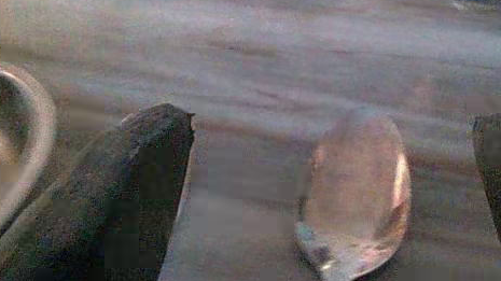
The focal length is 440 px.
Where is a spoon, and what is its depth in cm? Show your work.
Location: (355, 184)
Opposite edges: (295, 238), (399, 247)
Size in the image = √((399 - 295)² + (247 - 238)²) = 104 px
True size ≈ 3.7 cm
Distance = focal length · true size / size in the image = 440 · 3.7 / 104 = 15.7 cm
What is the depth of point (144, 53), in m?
0.261
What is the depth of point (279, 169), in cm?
18.4
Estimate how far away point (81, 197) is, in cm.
6.5
